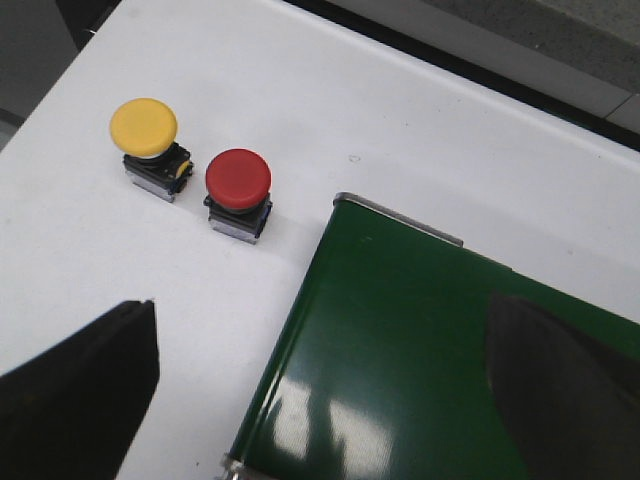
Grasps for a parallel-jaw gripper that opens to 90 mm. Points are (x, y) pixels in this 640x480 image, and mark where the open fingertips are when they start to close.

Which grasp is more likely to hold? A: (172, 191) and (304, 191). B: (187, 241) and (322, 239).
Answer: A

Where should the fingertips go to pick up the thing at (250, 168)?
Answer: [[191, 199], [286, 195]]

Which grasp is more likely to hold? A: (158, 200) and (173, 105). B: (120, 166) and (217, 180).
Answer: A

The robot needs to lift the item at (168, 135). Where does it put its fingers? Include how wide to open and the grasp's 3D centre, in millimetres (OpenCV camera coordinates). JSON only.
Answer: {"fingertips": [[104, 164], [198, 136]], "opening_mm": 60, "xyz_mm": [-108, -44, 317]}

